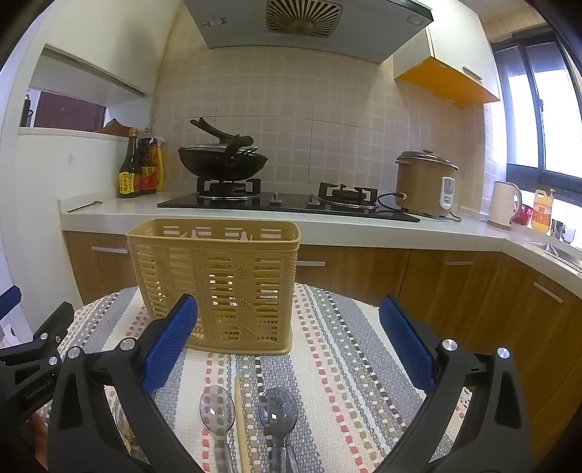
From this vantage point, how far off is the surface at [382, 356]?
236 millimetres
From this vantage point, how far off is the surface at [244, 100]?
887 millimetres
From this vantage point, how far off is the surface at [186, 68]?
800 millimetres
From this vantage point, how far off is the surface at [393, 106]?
929 millimetres
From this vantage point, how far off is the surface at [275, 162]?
984 millimetres
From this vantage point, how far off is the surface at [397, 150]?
999 millimetres
